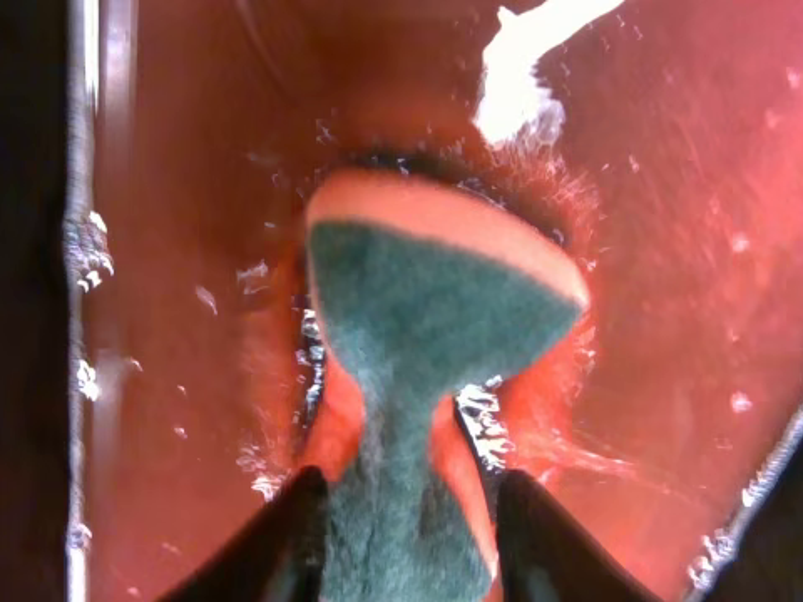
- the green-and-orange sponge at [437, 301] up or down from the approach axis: Up.
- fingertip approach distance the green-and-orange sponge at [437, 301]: 0.007 meters.
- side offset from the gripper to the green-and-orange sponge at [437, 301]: Right by 0.005 meters.
